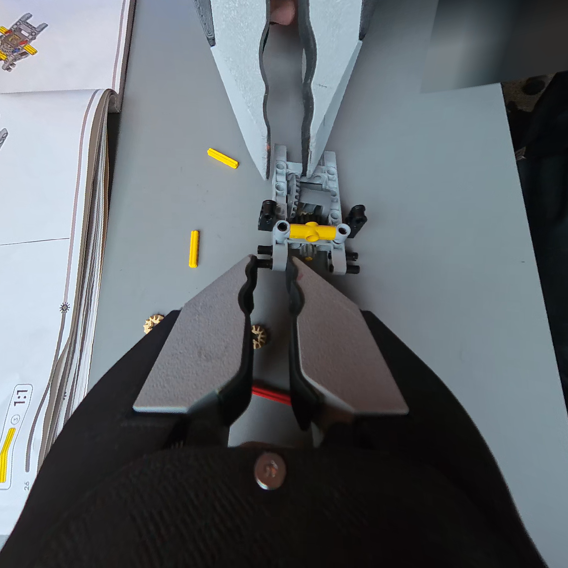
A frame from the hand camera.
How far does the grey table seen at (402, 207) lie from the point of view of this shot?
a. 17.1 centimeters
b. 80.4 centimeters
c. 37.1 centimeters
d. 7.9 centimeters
a
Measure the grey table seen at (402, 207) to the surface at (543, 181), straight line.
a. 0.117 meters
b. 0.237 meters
a
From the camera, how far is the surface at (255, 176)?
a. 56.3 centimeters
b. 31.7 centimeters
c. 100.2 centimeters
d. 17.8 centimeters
d
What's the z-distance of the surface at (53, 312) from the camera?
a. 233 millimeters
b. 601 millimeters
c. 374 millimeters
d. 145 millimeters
d
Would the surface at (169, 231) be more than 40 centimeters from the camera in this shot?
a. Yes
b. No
b
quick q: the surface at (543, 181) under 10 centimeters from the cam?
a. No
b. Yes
a
